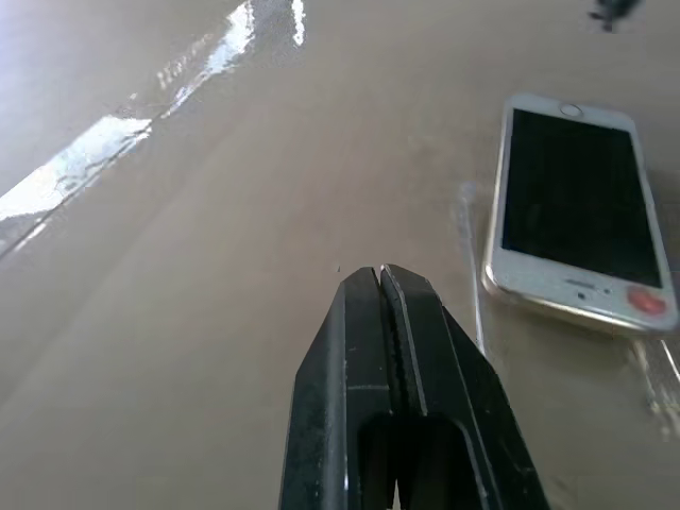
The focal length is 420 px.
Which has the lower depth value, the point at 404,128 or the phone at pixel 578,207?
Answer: the phone at pixel 578,207
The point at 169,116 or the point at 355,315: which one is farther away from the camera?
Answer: the point at 169,116
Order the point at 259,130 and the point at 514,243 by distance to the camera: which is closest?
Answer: the point at 514,243
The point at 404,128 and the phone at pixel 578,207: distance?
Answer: approximately 8.1 centimeters
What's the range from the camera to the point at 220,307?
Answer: approximately 13.1 centimeters
